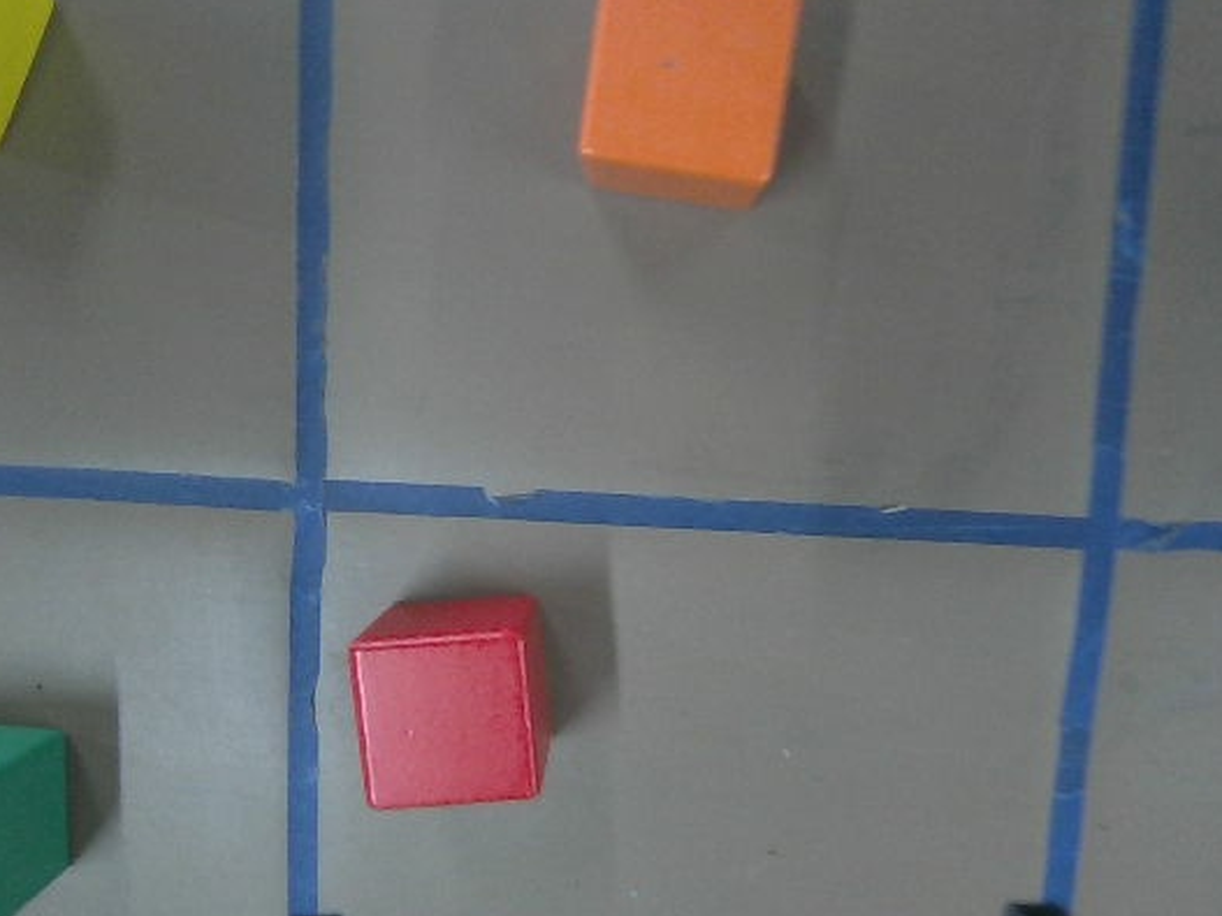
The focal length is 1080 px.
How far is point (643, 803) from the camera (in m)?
0.348
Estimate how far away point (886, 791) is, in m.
0.344
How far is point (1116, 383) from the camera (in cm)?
32.2
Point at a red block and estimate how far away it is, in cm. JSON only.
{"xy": [446, 673], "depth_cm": 29.4}
